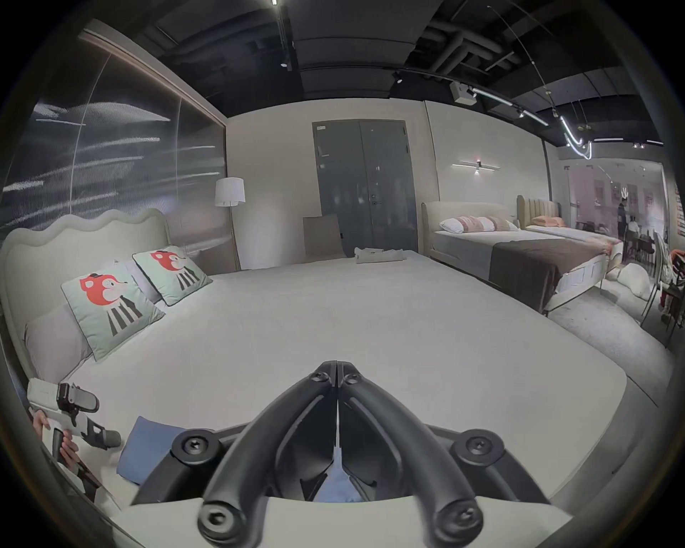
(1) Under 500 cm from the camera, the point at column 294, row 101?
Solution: yes
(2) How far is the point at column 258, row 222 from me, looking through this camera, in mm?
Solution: approximately 2802 mm
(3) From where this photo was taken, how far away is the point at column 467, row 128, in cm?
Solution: approximately 254.4 cm
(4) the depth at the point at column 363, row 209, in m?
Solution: approximately 2.894 m
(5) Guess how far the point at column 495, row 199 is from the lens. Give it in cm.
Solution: approximately 291.0 cm
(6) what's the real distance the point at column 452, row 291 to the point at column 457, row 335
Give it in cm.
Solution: approximately 28.7 cm
